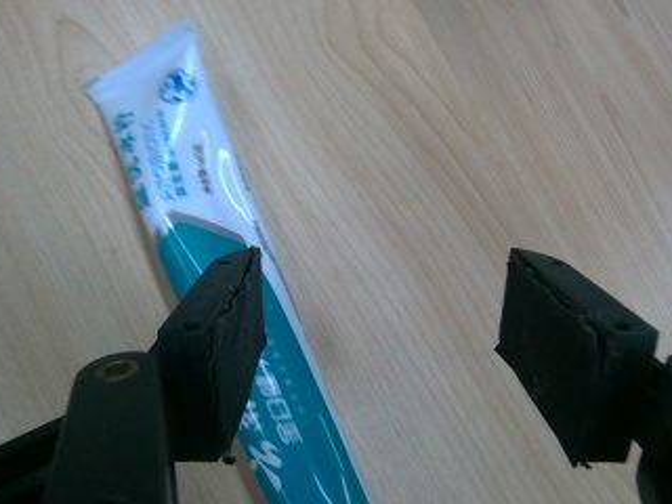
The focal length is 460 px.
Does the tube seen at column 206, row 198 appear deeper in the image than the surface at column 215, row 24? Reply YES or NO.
NO
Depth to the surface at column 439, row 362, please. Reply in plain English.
Approximately 18.2 centimeters.
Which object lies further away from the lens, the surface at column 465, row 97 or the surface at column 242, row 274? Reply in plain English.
The surface at column 465, row 97 is deeper.
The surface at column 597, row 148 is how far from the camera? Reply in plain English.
Around 23.3 centimeters.
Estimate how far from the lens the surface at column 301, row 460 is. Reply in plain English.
The surface at column 301, row 460 sits about 13.9 centimeters away.
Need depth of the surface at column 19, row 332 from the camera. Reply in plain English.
It's 14.5 centimeters away.
